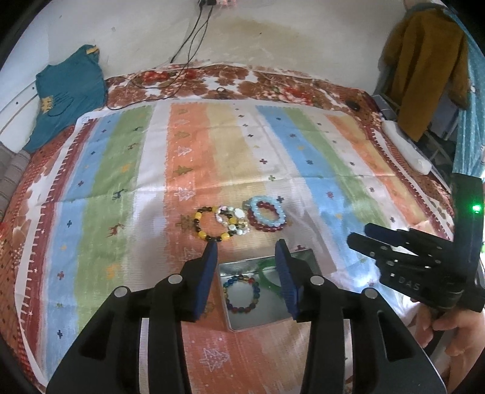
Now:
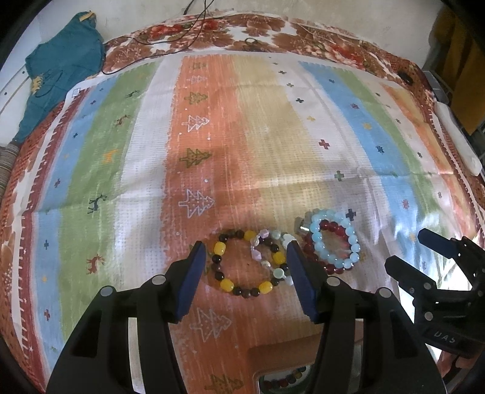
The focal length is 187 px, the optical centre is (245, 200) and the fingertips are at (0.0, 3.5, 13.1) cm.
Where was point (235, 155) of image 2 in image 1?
[207, 169]
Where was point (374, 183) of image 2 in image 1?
[299, 182]
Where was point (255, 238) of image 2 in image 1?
[218, 210]
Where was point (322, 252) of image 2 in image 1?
[258, 216]
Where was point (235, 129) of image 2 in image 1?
[207, 155]
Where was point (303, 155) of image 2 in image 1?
[248, 168]
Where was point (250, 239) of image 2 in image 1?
[215, 211]
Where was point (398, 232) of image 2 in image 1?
[322, 211]
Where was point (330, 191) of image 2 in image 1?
[265, 187]
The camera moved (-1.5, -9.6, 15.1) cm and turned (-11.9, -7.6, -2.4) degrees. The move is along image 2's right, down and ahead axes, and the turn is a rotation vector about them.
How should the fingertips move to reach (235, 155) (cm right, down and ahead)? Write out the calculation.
Same point in image 1: (207, 169)
Lens distortion: small
With the camera's turn undone = (207, 169) rotated by (11.9, 7.6, 2.4) degrees = (233, 127)
Parallax in y = 127 - 155 = -28 px
Pixels from centre = 127 - 200 = -73 px
Depth = (focal length · move down - pixels from centre · move ahead) / parallax = (187 · (-9.6) - (-73) · 15.1) / (-28) = (-1795.2 - (-1102.3)) / (-28) = -692.9 / (-28) = 24.7 cm
Right of the camera ≈ -1.5 cm
Down from the camera ≈ -6.0 cm
From the fingertips = (right, down, depth) - fingertips = (-1.5, -6.0, 24.7) - (0.0, 3.5, 13.1) = (-1.5, -9.5, 11.6) cm
Would closing now pinch that exact spot? no
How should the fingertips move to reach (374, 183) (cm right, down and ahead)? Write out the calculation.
Same point in image 1: (299, 182)
Lens distortion: too large to triangulate
Estimated depth ≈ 24.3 cm
Right of the camera ≈ 20.4 cm
Down from the camera ≈ -2.6 cm
From the fingertips = (right, down, depth) - fingertips = (20.4, -2.6, 24.3) - (0.0, 3.5, 13.1) = (20.4, -6.1, 11.2) cm
Would closing now pinch that exact spot? no
